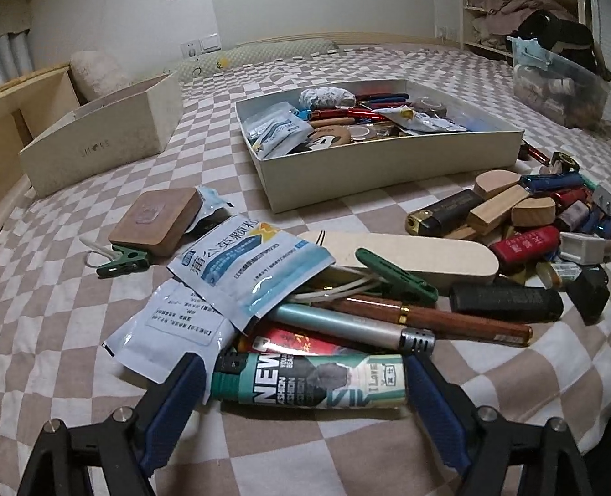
depth at the spot at pixel column 140, row 391:
11.0 cm
the spot at pixel column 241, row 474 depth value:
8.1 cm
estimated 3D distance, the spot at pixel column 237, row 427 to the spot at pixel column 244, row 357:
3.2 cm
